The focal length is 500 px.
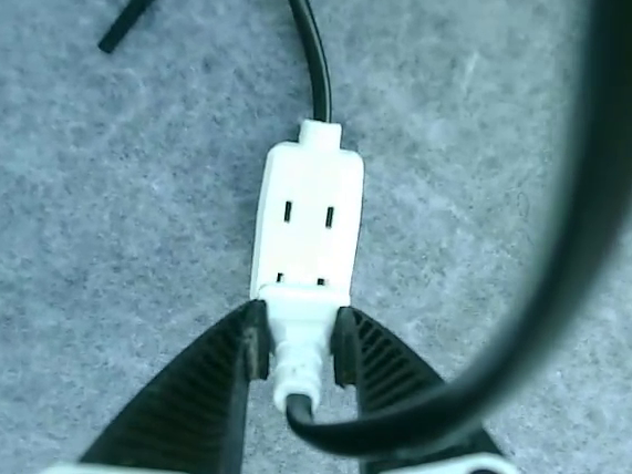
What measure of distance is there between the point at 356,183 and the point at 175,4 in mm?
72

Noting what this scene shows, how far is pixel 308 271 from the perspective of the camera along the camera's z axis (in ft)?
0.454

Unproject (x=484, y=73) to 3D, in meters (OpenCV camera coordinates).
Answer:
(0.050, -0.048, 0.145)

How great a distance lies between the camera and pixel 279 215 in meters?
0.135

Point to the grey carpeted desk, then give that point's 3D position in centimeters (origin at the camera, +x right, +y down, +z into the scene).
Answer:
[102,207], at (-6.7, -0.9, 15.9)

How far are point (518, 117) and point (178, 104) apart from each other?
0.335 feet

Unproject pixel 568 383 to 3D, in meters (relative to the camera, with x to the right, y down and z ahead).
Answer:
(0.089, 0.052, 0.175)

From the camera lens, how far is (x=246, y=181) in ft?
0.511

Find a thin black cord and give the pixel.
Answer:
(319,62)

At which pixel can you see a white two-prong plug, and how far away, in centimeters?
[301, 340], 12.6 centimeters

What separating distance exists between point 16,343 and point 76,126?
76 millimetres

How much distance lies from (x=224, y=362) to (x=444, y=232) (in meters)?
0.086

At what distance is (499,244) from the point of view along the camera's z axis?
0.160 metres

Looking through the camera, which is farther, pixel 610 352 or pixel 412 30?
pixel 610 352

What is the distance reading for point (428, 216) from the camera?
15.8 centimetres

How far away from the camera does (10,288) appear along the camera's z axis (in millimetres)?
166

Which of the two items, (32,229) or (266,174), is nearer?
(266,174)

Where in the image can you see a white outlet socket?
(309, 212)

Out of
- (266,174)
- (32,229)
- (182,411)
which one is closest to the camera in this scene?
(182,411)

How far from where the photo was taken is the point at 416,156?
0.152 metres

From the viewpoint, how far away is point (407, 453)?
0.083 meters
